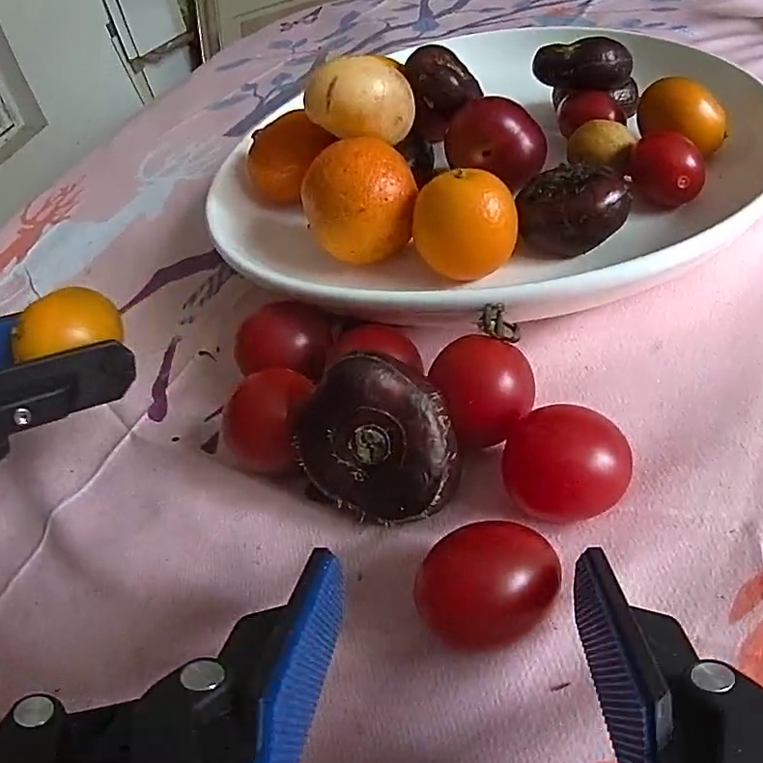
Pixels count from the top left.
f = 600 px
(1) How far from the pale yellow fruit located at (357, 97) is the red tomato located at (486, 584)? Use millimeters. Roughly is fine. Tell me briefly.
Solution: Close to 170 mm.
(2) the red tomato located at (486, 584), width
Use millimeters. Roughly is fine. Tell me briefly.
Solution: 32 mm
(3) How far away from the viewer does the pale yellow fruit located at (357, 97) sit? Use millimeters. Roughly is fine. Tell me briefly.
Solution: The pale yellow fruit located at (357, 97) sits about 189 mm away.
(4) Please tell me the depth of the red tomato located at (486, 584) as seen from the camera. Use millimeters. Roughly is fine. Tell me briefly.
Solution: It's roughly 117 mm from the lens.
